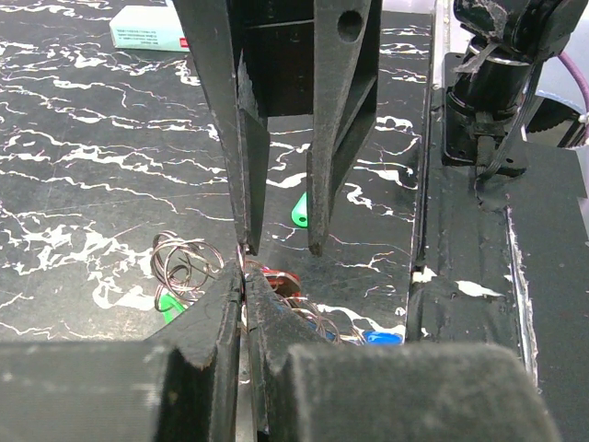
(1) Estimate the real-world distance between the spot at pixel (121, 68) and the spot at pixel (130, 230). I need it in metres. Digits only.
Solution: 0.269
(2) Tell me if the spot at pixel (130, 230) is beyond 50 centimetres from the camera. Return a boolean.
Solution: false
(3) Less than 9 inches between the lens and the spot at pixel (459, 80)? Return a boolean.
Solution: false
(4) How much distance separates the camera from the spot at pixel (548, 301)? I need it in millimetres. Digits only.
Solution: 289
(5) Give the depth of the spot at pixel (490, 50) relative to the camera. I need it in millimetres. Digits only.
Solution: 348
